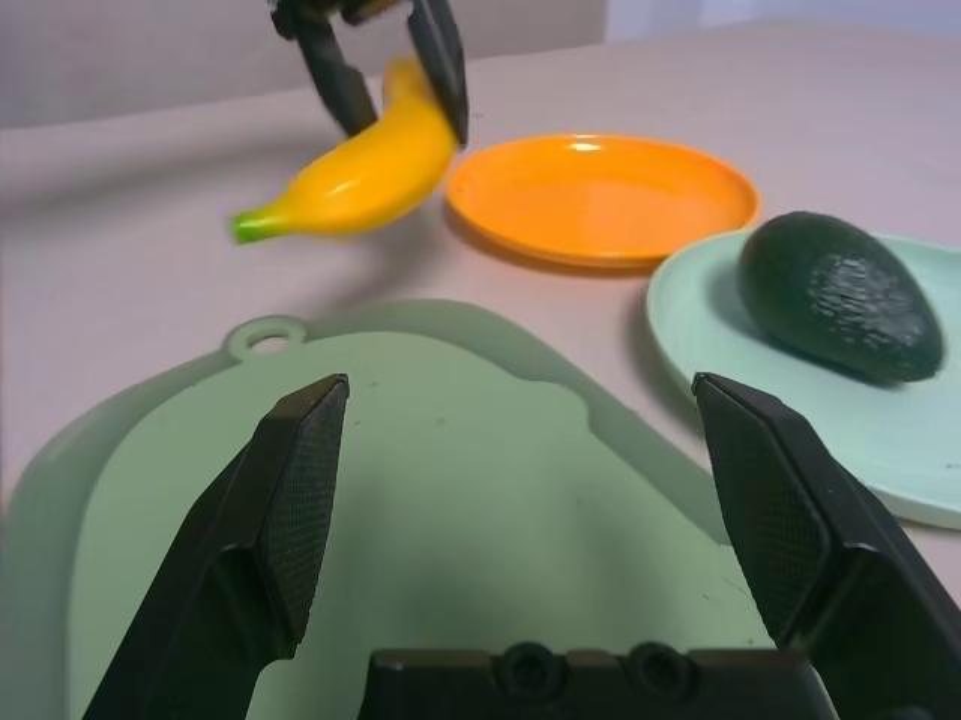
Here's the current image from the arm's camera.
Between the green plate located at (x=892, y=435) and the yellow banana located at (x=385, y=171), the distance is 21.9 centimeters.
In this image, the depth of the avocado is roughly 23.7 centimeters.
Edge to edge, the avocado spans 5.2 centimeters.
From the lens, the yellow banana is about 23.8 centimeters away.
